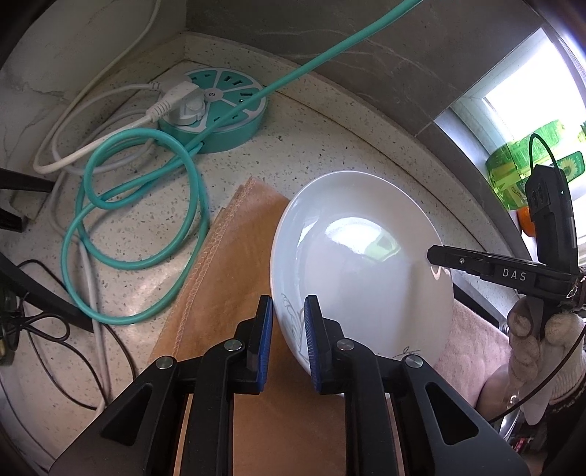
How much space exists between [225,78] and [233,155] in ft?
0.330

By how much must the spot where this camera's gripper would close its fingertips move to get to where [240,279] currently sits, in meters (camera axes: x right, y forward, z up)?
(-0.031, 0.011, 0.011)

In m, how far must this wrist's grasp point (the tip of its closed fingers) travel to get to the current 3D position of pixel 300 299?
0.016

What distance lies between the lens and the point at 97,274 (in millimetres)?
140

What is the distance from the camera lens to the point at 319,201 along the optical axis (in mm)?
160

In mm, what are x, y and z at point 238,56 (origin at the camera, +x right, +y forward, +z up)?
(-64, 209, 240)

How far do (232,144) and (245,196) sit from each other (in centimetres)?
8.4

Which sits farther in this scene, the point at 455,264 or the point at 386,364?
the point at 455,264

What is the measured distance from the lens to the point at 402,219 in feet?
0.604

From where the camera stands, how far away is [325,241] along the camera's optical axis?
0.165 metres

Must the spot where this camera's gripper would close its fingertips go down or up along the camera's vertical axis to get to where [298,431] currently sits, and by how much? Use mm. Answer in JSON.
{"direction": "down", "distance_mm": 106}

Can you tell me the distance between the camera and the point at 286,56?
20.5 cm

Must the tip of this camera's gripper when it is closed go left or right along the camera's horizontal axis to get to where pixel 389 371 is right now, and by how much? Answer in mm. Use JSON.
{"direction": "right", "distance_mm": 36}

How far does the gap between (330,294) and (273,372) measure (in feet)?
0.225

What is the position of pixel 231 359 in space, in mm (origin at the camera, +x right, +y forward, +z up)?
(-20, 70, -41)

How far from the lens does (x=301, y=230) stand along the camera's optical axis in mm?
154

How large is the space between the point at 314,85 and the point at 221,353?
0.280 m

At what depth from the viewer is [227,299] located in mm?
136

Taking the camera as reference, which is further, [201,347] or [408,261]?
[408,261]

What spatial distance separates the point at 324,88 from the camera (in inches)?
8.70

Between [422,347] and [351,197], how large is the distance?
0.143 meters

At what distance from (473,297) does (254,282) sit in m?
0.351

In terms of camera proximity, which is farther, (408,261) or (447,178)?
(447,178)

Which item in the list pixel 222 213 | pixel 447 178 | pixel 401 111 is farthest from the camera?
pixel 447 178

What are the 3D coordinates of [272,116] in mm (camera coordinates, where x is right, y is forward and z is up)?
(-19, 234, 150)

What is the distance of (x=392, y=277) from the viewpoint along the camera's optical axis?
179mm

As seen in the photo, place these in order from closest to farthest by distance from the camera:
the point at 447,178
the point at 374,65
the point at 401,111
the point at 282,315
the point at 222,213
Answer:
the point at 282,315, the point at 222,213, the point at 374,65, the point at 401,111, the point at 447,178
